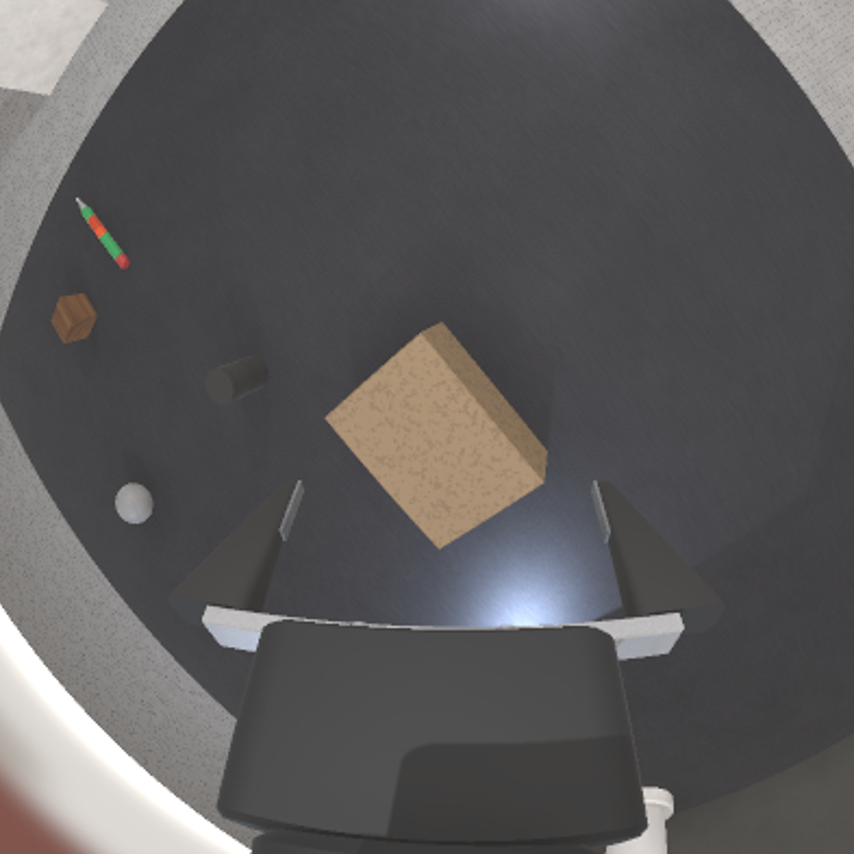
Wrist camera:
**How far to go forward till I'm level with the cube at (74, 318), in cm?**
Something like 18.2 centimetres.

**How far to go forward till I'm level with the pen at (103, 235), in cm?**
Something like 21.4 centimetres.

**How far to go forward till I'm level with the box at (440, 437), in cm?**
Something like 8.4 centimetres.

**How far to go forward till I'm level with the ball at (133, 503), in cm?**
Something like 12.4 centimetres.

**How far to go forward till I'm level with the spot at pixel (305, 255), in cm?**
Something like 17.5 centimetres.

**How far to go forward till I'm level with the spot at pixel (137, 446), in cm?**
Something like 16.5 centimetres.

